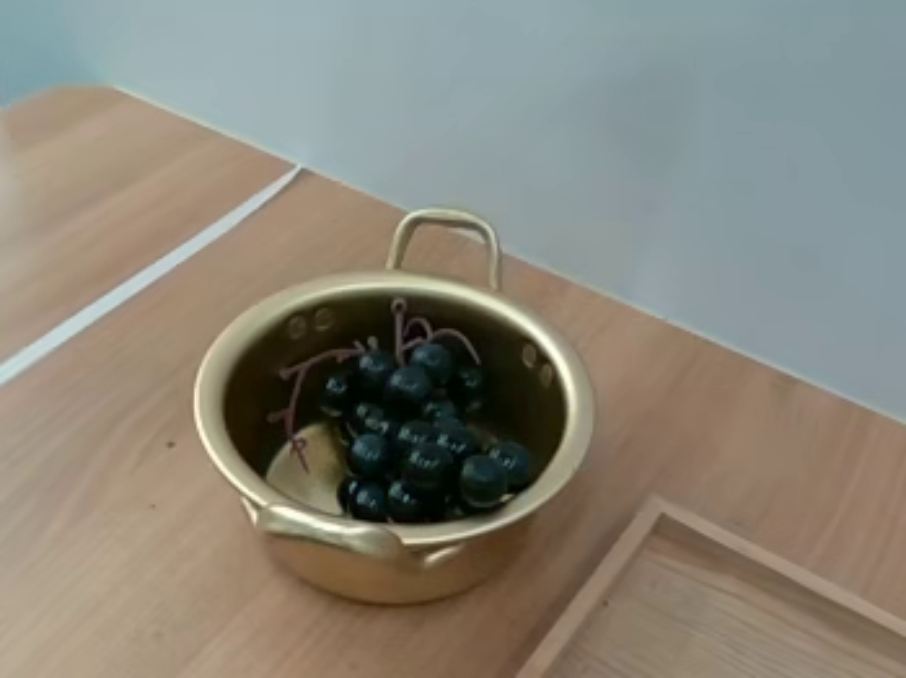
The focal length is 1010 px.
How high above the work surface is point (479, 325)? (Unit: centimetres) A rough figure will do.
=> ~6 cm
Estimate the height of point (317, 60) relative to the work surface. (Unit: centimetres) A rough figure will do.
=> ~8 cm
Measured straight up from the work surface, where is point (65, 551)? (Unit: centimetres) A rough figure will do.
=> ~0 cm
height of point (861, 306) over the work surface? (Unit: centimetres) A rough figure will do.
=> ~5 cm
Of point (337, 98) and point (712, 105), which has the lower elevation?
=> Point (337, 98)
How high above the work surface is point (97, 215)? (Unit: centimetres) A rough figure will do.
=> ~0 cm
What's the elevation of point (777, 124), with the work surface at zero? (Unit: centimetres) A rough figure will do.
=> ~13 cm
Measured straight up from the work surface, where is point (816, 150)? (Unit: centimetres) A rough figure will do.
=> ~12 cm
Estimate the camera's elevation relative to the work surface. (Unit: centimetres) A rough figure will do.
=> ~35 cm
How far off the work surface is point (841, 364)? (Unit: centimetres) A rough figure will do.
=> ~2 cm
